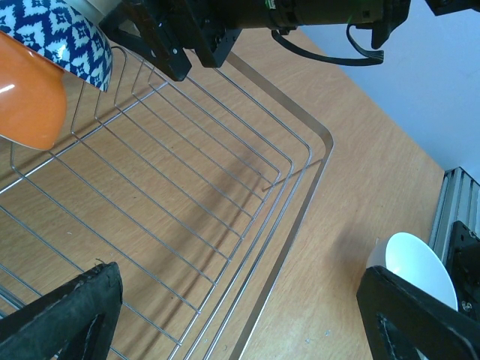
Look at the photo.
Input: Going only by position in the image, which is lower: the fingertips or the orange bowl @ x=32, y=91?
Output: The fingertips are lower in the image.
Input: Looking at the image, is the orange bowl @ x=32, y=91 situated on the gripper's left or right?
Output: Left, that's it.
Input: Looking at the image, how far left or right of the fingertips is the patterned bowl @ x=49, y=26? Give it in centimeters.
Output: 13.2 cm to the left, more or less.
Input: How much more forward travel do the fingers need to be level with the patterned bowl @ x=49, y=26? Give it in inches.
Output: 6.0 in forward.
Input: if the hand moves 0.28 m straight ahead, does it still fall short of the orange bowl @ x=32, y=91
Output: No
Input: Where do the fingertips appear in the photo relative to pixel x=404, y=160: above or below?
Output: The fingertips appear below pixel x=404, y=160 in the photo.
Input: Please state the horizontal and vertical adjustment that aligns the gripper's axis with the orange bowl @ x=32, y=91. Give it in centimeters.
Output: Shift 14.4 cm to the left and 3.8 cm up.
